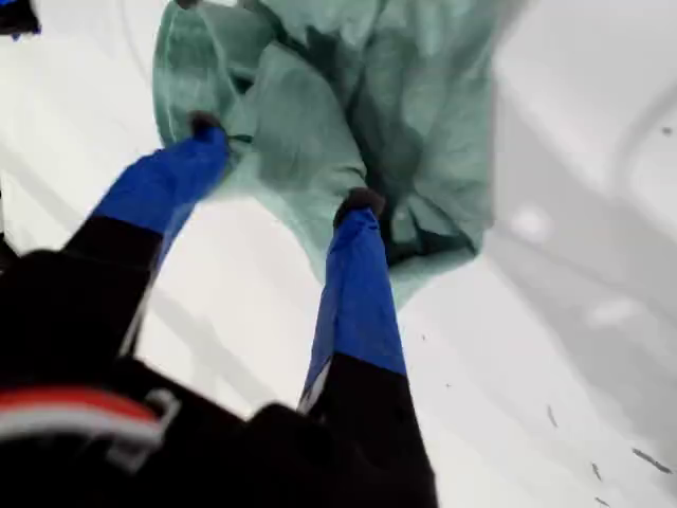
What's the length of the vector from the point at (x=39, y=95) to the point at (x=599, y=420)? (Unit: inches) Just the number. Answer: 19.4
Kindly provide the distance between the point at (x=98, y=85) and the point at (x=287, y=321). (Unit: inches) Just the number. Answer: 8.9
How much is the distance from the point at (x=670, y=314) to the point at (x=598, y=445)? (Unit: inches) Just the number. Answer: 3.1
For this image, is the point at (x=39, y=95) less than 10 inches away from the camera? True or false? Answer: False
